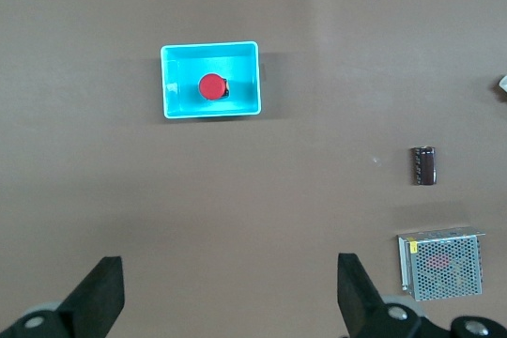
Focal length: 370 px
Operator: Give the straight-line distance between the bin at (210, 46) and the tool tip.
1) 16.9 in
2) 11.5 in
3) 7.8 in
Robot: 1
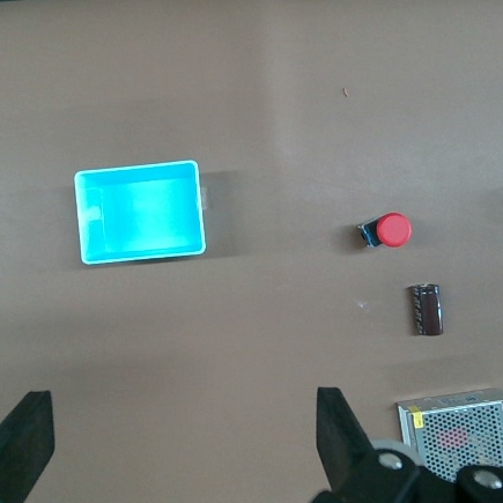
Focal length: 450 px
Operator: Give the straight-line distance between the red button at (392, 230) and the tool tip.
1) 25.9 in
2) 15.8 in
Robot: 2
